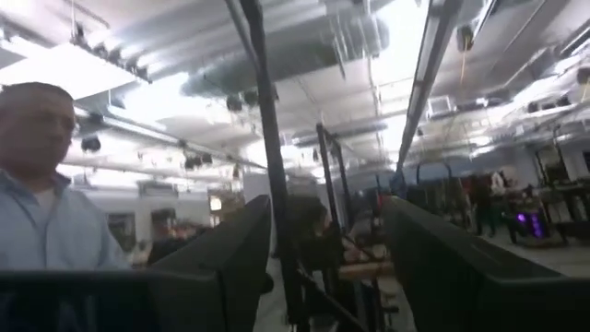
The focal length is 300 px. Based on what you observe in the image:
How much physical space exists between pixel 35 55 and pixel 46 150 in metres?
2.07

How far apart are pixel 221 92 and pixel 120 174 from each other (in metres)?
2.00

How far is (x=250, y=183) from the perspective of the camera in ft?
14.37

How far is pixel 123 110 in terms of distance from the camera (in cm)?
310.2

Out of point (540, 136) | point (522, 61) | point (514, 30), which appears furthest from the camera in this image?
point (540, 136)

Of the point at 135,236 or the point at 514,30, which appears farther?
the point at 135,236

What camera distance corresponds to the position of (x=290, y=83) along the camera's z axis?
3.15 meters

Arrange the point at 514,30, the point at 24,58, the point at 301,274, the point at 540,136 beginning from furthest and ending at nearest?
the point at 540,136 → the point at 514,30 → the point at 24,58 → the point at 301,274

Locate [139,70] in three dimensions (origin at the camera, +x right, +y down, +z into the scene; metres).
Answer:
(-1.330, -0.809, 2.537)

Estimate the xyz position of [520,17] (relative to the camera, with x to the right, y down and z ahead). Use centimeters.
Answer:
(195.7, -128.7, 258.9)

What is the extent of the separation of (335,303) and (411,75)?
3.06m

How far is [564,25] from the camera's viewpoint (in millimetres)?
2721

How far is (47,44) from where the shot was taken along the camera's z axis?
2102 millimetres

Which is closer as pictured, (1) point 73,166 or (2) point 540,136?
(1) point 73,166

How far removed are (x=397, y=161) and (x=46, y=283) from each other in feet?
14.36

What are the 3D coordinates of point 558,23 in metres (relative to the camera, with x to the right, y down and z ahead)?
(2.369, -1.283, 2.687)

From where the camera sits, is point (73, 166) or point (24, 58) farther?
point (73, 166)

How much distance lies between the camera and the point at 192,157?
4.26 m

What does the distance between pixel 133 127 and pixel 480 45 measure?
12.167ft

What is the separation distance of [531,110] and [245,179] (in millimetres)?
4117

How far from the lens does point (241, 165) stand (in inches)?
173.86

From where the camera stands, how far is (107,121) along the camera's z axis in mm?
2999

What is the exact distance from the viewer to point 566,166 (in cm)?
392.9
